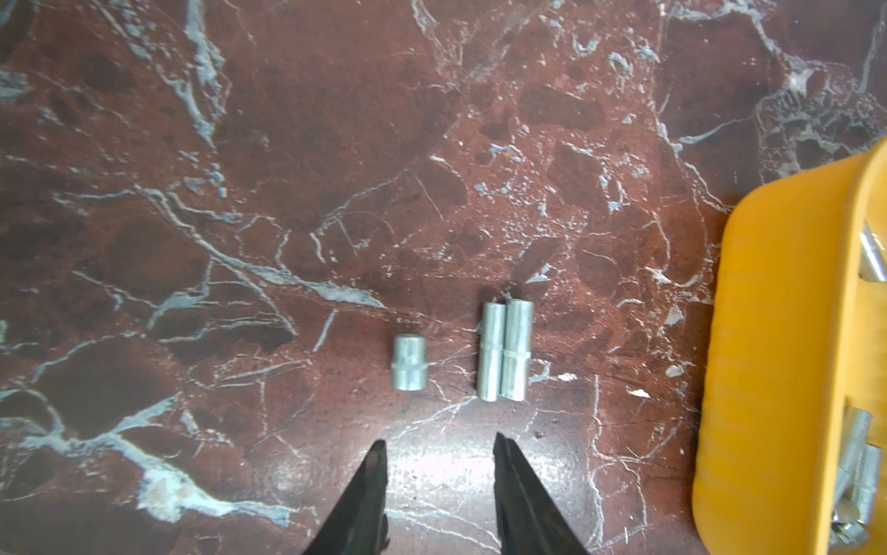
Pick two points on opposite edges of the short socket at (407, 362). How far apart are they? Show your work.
True size ≈ 1.6 cm
Opposite edges: (391, 362), (427, 362)
Apparent size = 427 - 391 = 36 px
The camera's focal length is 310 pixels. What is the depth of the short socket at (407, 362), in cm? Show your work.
Depth = focal length · true size / apparent size = 310 · 1.6 / 36 = 13.8 cm
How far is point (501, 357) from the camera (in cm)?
16.0
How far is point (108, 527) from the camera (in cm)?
13.6
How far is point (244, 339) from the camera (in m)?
0.146
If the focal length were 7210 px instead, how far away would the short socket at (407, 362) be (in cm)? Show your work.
Depth = focal length · true size / apparent size = 7210 · 1.6 / 36 = 320.4 cm
